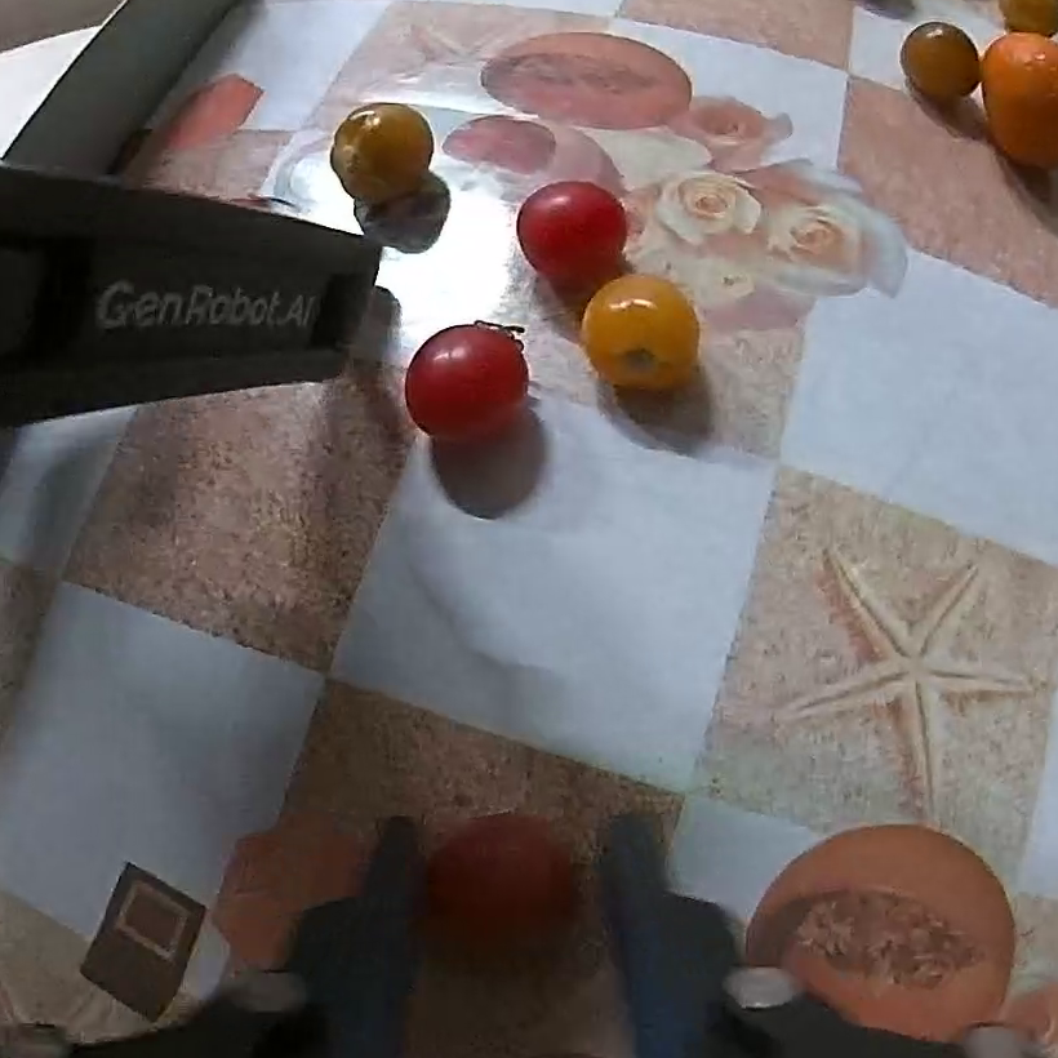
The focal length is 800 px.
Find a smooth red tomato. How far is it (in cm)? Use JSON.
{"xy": [467, 381], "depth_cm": 12.9}
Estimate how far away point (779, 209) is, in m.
0.150
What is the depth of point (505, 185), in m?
0.157
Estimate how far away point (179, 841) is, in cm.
13.5
